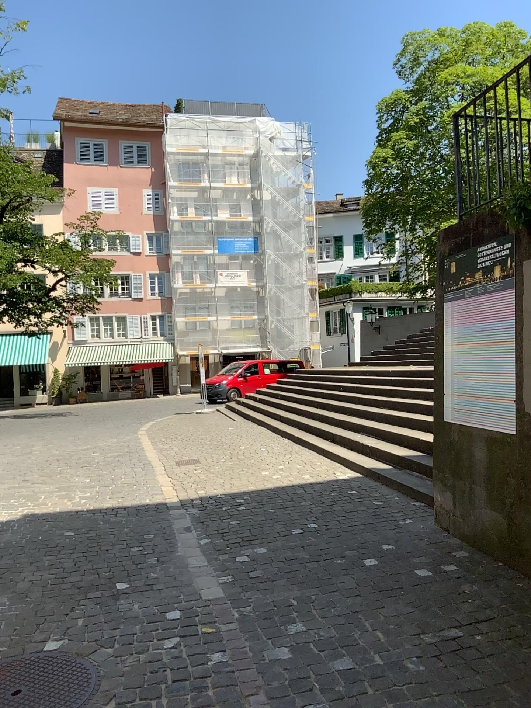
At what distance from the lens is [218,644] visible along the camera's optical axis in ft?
9.81

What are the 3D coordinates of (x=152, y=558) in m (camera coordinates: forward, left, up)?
(4.33, 0.84, -1.52)

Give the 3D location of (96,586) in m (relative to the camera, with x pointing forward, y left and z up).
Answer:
(3.85, 1.11, -1.53)

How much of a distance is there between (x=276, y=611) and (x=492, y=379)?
2.07 m

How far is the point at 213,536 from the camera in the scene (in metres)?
4.78

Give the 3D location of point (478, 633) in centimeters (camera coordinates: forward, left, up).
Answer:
(293, -105, -140)

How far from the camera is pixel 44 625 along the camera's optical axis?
330cm

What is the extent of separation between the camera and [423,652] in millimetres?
2787

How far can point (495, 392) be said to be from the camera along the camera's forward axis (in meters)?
3.98

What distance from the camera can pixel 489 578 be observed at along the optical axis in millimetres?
3584

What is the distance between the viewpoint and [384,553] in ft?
13.6

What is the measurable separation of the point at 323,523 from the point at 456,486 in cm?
116

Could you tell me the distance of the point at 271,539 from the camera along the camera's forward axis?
182 inches

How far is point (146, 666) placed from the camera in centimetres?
280
